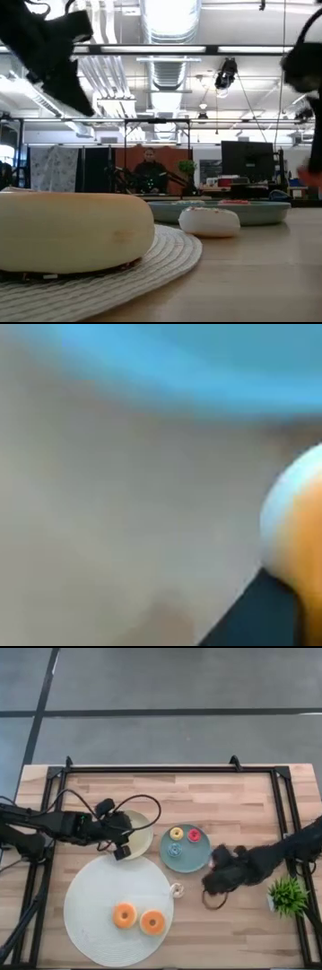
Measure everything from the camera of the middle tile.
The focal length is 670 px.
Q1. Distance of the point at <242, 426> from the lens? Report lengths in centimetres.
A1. The point at <242, 426> sits about 16.1 centimetres away.

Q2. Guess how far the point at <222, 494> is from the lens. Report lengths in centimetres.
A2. Roughly 16.1 centimetres from the viewpoint.

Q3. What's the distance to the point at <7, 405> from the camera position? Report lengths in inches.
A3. 7.0 inches, roughly.

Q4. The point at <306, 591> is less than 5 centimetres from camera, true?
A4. no

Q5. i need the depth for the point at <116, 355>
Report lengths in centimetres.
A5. I'd say 15.8 centimetres.

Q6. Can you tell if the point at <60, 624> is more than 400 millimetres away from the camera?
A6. no

